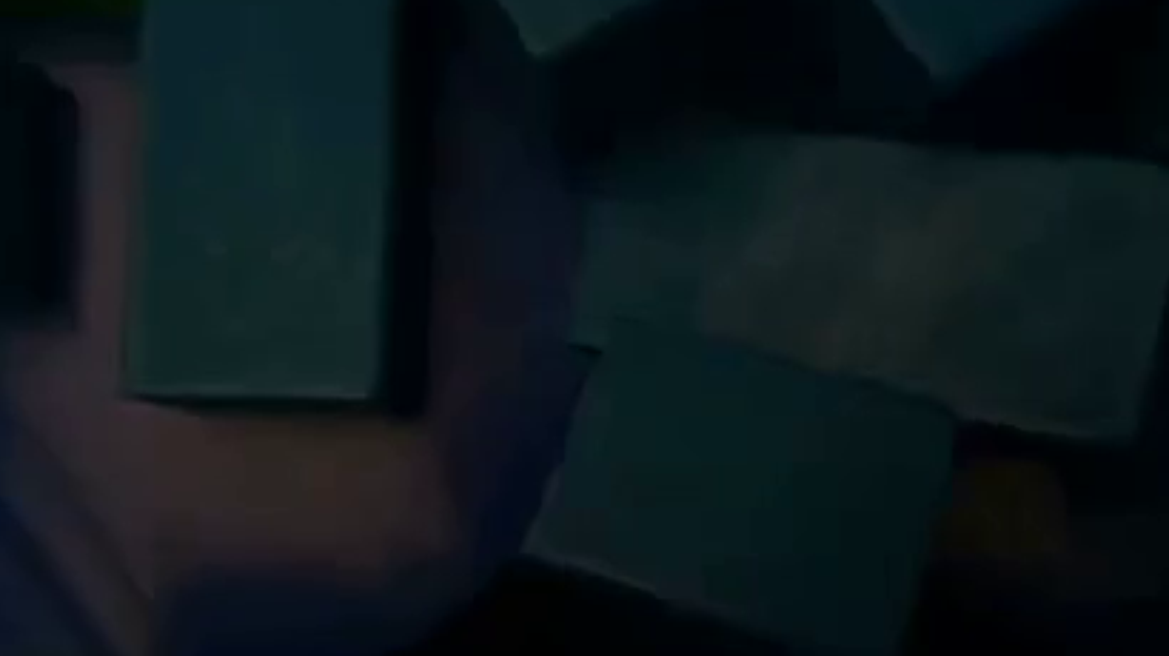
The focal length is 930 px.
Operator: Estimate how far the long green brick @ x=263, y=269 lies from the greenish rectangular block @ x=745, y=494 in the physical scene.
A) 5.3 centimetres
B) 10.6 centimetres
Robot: A) 5.3 centimetres
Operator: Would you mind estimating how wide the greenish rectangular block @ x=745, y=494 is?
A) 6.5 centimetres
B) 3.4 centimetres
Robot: B) 3.4 centimetres
